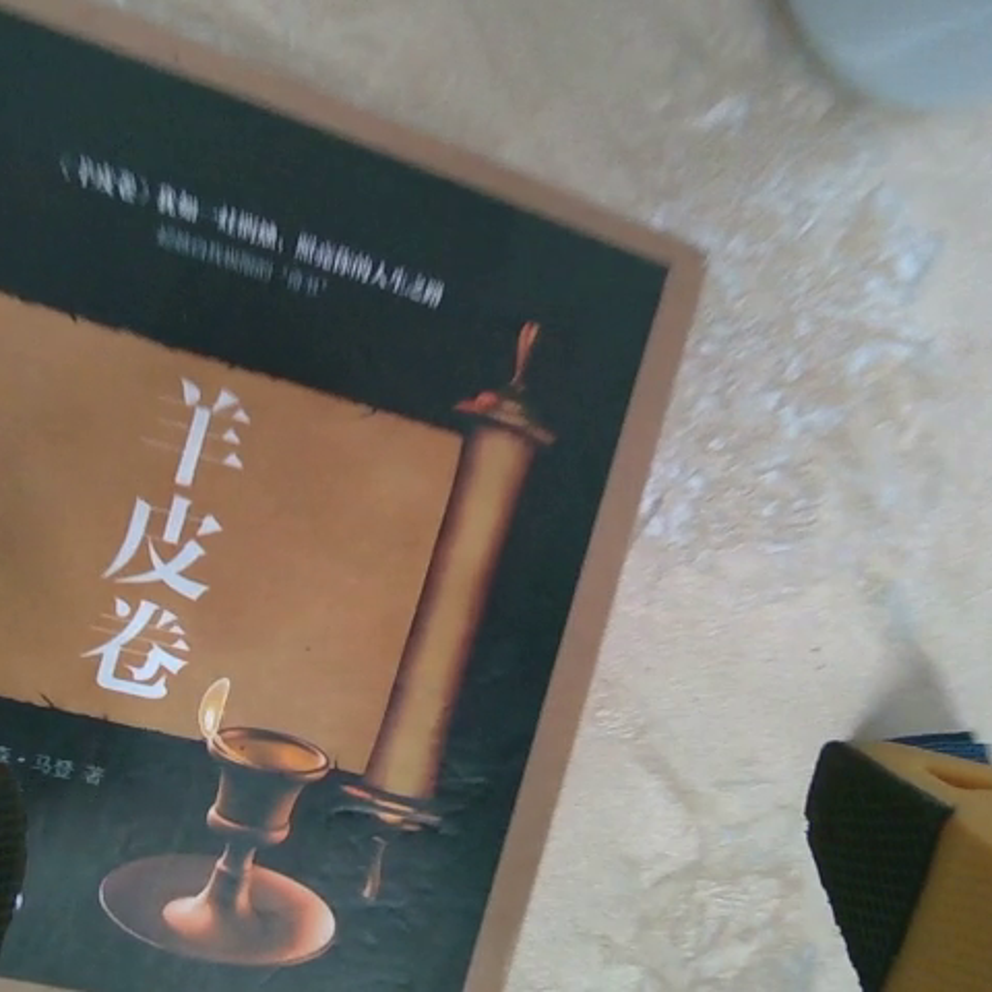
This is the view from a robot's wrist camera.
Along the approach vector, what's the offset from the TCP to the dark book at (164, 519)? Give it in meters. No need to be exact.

0.06 meters

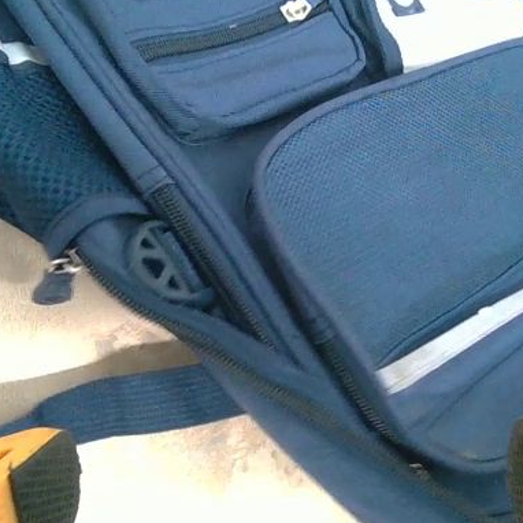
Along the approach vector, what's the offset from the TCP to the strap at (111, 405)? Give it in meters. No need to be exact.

0.10 meters

